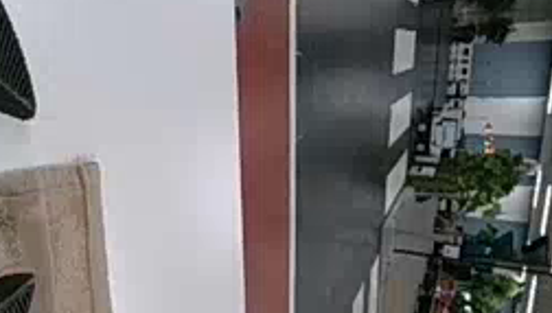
> What's the z-distance of the point at x=314, y=248 from the camera (centimetres)? Tell me briefly.
Depth: 373 centimetres.
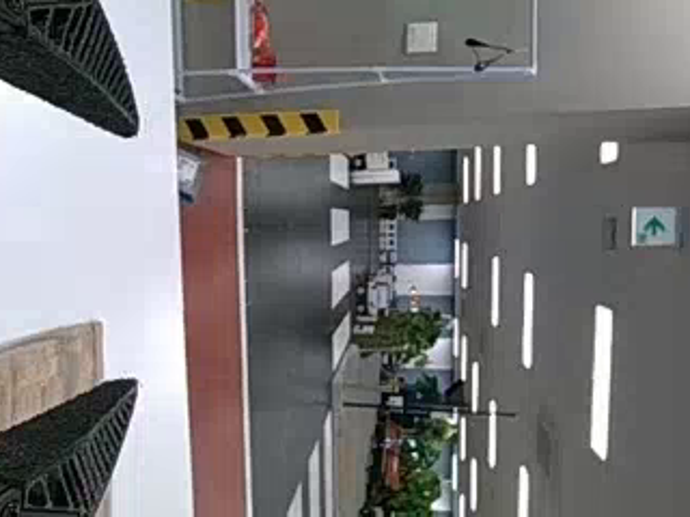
> What's the z-distance of the point at x=268, y=352 from the camera (centimetres)? Tell me briefly.
Depth: 387 centimetres.
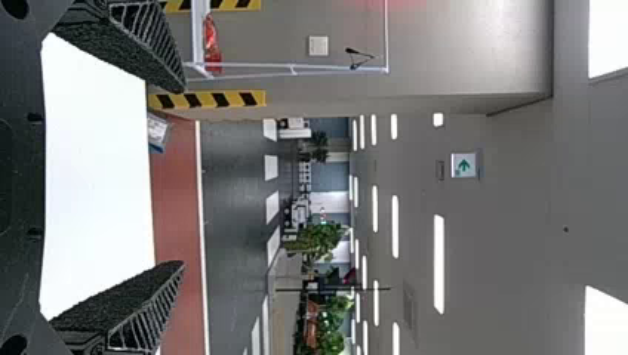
> What's the z-distance of the point at x=70, y=209 from the camera (centimetres)? Tell me briefly.
Depth: 46 centimetres.
